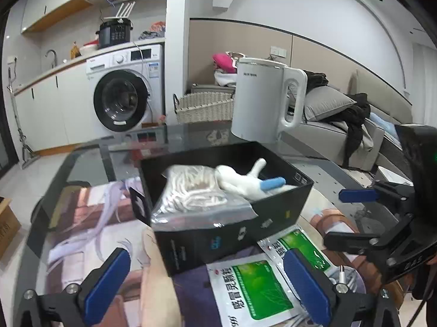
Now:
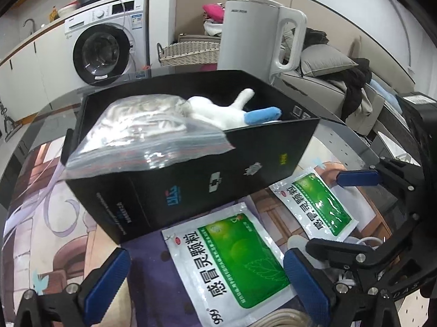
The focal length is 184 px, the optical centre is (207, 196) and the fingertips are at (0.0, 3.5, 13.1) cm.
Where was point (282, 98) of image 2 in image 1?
[286, 166]
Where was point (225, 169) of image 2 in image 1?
[250, 226]
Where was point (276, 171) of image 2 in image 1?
[282, 222]
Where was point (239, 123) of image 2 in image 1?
[257, 190]
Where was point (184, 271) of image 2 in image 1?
[218, 292]
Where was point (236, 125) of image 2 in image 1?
[254, 192]
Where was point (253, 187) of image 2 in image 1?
[266, 235]
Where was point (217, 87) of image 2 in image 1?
[235, 156]
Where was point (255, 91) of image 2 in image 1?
[267, 160]
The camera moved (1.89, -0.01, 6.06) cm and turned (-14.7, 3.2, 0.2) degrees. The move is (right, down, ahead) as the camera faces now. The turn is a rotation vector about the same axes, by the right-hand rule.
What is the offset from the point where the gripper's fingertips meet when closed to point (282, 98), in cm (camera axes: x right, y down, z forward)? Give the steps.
Same point in image 1: (286, 166)
Lens distortion: too large to triangulate
Depth by eye ~ 14.5 cm
Right of the camera ~ 7.0 cm
Down from the camera ~ -9.2 cm
From the fingertips = (right, down, depth) - fingertips = (7.0, -9.2, 14.5) - (0.0, 3.5, 13.1) = (7.0, -12.7, 1.4) cm
If I closed now, would that point be between the fingertips? no
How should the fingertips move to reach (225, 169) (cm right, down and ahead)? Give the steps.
Same point in image 1: (250, 226)
Lens distortion: too large to triangulate
Depth by eye ~ 11.3 cm
Right of the camera = (x - centre x) * depth / focal length = (225 - 207) * 11.3 / 184 = 1.1 cm
Down from the camera = (y - centre y) * depth / focal length = (169 - 196) * 11.3 / 184 = -1.7 cm
From the fingertips = (right, down, depth) - fingertips = (1.1, -1.7, 11.3) - (0.0, 3.5, 13.1) = (1.1, -5.2, -1.8) cm
If I closed now, would that point be between the fingertips? no
